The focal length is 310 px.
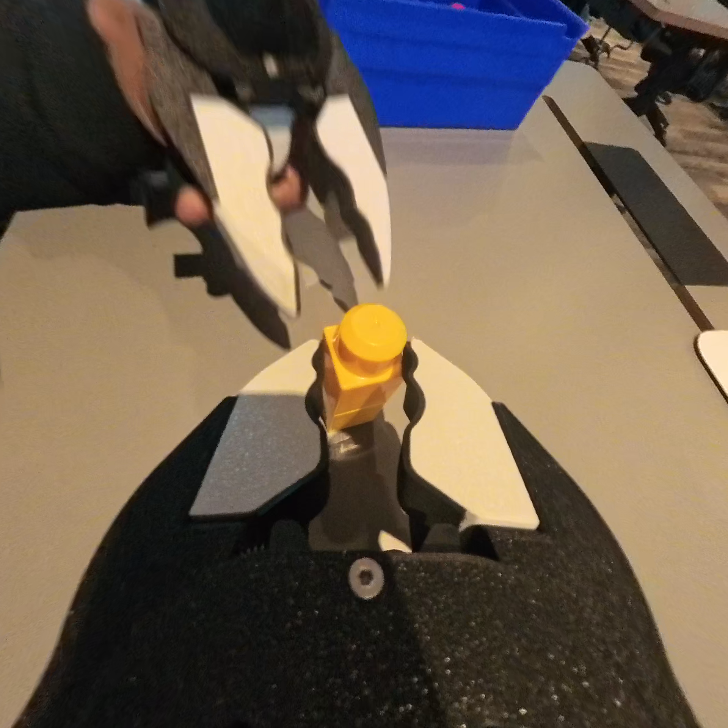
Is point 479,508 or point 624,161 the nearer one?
point 479,508

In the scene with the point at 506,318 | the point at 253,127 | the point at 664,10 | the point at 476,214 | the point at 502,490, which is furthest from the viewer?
the point at 664,10

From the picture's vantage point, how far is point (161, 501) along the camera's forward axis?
0.063 metres

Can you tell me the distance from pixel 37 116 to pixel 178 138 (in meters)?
0.151

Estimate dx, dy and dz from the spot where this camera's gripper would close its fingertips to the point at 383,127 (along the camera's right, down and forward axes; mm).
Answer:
(23, -267, 215)

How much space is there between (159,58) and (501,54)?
36.0cm

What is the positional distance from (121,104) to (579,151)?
541 mm

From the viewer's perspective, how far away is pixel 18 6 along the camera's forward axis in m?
0.163

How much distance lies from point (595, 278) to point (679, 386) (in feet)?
0.394

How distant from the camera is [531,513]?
6.2 cm

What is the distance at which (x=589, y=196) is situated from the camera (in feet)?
1.215

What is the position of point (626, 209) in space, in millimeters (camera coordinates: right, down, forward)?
(328, -193, 382)

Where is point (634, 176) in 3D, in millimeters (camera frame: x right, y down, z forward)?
(367, -254, 414)

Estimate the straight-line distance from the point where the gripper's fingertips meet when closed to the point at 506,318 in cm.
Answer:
17.2

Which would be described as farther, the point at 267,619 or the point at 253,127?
the point at 253,127

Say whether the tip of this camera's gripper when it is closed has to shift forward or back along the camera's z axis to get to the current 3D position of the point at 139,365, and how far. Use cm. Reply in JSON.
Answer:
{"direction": "forward", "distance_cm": 4.6}

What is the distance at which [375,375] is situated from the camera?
12.5cm

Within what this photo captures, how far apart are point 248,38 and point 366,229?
0.089 metres

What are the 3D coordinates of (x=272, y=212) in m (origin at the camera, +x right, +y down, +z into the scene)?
(-0.040, -0.067, 0.135)

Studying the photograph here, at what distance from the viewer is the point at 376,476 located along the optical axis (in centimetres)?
18.6

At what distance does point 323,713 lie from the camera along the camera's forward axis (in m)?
0.036

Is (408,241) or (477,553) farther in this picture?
(408,241)

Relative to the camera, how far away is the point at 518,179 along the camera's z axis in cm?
36.0

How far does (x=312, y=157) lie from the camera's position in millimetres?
156

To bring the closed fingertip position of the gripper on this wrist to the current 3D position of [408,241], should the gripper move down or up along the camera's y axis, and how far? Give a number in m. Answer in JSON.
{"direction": "up", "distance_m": 0.102}

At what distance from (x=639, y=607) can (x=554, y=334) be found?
0.253 meters

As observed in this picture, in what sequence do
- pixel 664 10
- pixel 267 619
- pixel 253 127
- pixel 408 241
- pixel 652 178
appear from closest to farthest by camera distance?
pixel 267 619
pixel 253 127
pixel 408 241
pixel 652 178
pixel 664 10
